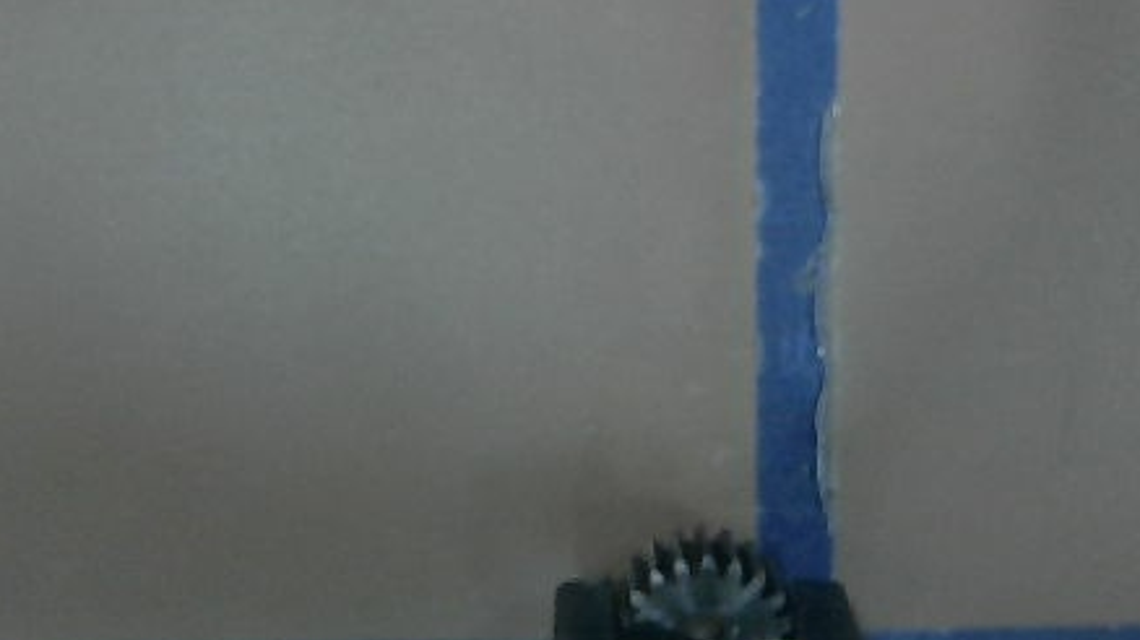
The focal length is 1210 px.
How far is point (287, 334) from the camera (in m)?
0.155
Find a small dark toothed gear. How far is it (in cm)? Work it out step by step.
Pixel: (706, 604)
Endpoints: (620, 629), (792, 629)
Span in pixels = 792 - 620 = 172 px
Real span ~ 2.1 cm
Depth = focal length * real span / span in pixels = 1210 * 2.1 / 172 = 14.8 cm
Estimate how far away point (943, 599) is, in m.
0.159
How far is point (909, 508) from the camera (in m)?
0.158
